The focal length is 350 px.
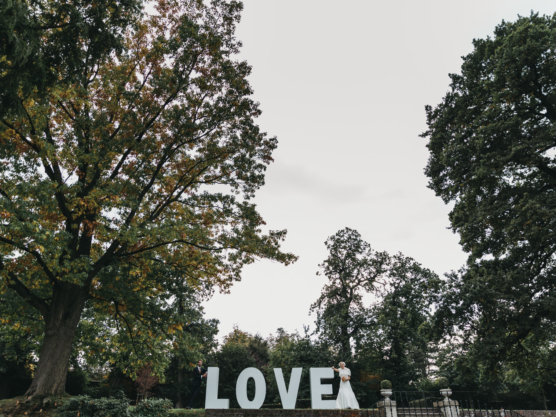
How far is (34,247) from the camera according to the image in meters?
9.29

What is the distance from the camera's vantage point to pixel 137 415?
397 inches

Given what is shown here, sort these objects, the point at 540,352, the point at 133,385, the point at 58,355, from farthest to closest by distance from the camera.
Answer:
1. the point at 133,385
2. the point at 540,352
3. the point at 58,355

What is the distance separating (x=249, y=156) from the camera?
46.4 ft

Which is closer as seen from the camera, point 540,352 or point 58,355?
point 58,355

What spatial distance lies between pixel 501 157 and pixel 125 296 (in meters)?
15.4

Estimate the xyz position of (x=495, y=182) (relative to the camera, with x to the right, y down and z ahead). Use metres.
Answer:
(9.61, -1.14, 15.44)

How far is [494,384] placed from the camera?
29.1m

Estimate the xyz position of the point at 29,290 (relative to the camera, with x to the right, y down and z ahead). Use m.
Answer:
(-7.90, 2.61, 10.97)

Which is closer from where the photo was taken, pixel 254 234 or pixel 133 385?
pixel 254 234

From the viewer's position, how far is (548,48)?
1403cm

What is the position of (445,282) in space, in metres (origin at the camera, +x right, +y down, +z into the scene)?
(7.41, 3.26, 15.42)

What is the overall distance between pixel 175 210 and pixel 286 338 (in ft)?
82.3

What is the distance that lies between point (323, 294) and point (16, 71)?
91.1ft

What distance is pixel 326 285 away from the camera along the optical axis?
30712 mm

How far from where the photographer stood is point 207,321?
105 ft

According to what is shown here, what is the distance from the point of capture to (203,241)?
12413mm

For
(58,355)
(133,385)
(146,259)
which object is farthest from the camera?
(133,385)

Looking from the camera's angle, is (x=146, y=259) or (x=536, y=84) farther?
(x=536, y=84)

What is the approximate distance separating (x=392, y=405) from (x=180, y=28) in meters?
15.5

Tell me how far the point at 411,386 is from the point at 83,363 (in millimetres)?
24891

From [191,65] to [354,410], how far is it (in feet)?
45.3

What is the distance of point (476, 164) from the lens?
1555 cm
